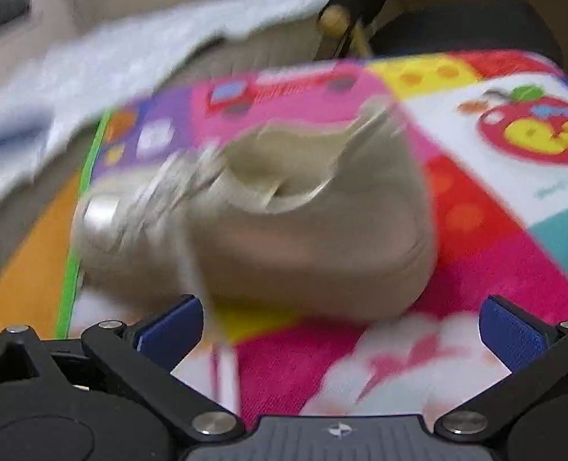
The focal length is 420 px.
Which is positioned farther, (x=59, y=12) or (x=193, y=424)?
(x=59, y=12)

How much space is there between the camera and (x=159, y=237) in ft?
0.707

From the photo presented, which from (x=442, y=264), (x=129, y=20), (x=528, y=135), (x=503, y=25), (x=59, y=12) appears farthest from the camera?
(x=59, y=12)

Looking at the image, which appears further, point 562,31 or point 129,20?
point 129,20

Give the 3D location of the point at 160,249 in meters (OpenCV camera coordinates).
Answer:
(-0.065, 0.011, 0.219)

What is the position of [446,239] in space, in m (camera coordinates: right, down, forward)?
(0.092, 0.006, 0.231)

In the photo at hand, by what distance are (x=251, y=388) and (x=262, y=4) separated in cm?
108.3

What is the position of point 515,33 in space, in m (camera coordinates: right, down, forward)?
(0.456, -0.394, 0.699)

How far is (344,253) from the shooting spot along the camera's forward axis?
0.613ft

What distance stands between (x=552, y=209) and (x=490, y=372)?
0.117 meters

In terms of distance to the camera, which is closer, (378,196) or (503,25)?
(378,196)

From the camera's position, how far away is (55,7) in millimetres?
2282

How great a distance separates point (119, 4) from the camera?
1714 mm

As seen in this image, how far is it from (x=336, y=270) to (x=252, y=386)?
0.072 m

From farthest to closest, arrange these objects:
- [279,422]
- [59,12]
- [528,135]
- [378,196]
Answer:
[59,12] → [528,135] → [378,196] → [279,422]

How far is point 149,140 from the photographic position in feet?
1.175

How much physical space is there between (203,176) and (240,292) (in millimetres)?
65

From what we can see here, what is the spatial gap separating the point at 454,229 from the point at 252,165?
12.2 centimetres

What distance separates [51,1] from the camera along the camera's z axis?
2252 millimetres

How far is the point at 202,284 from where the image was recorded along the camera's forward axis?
0.229 metres

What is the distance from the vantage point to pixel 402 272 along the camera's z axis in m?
0.190

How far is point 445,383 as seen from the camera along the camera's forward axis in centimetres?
17.3

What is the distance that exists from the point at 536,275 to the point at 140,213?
0.697 feet
